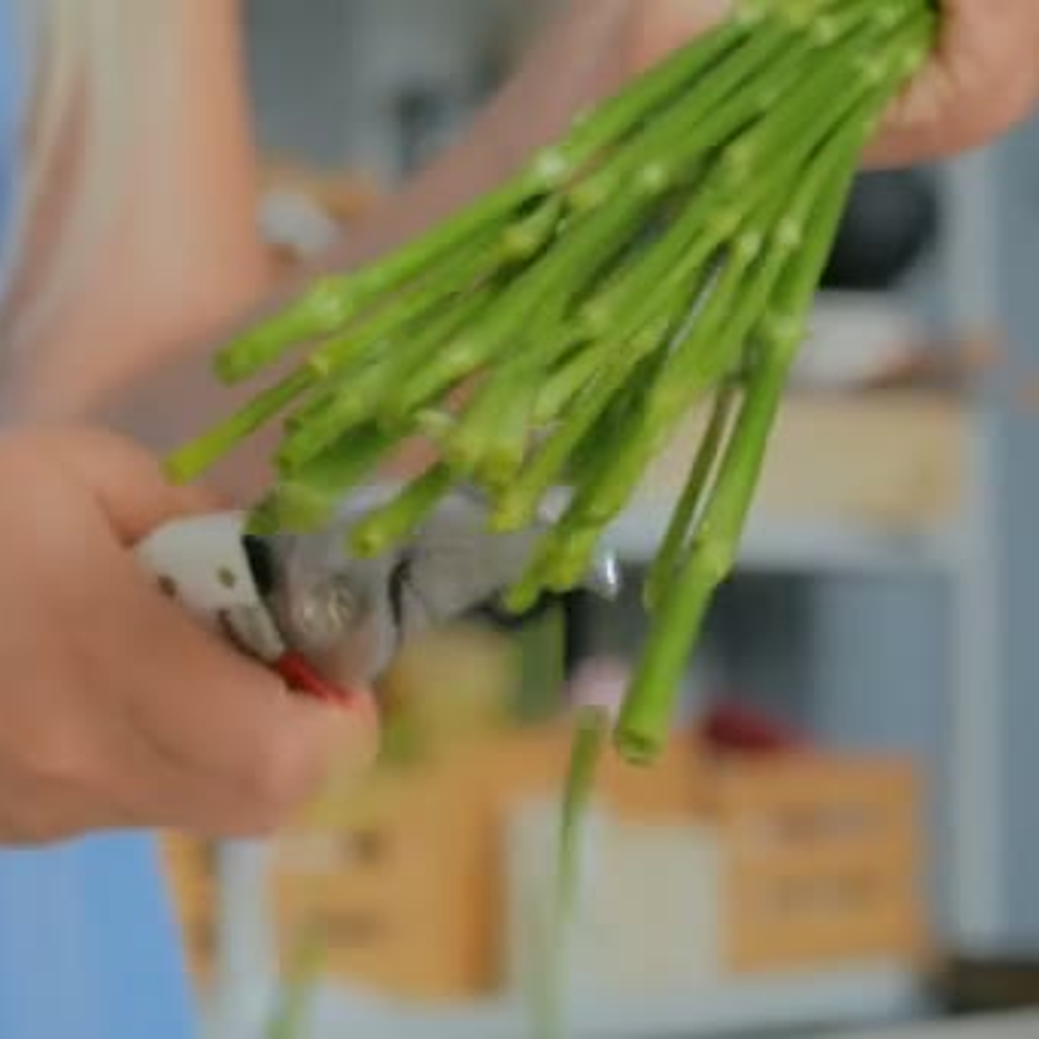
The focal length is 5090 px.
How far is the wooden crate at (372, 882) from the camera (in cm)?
324.2
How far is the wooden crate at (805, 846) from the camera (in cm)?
363.5
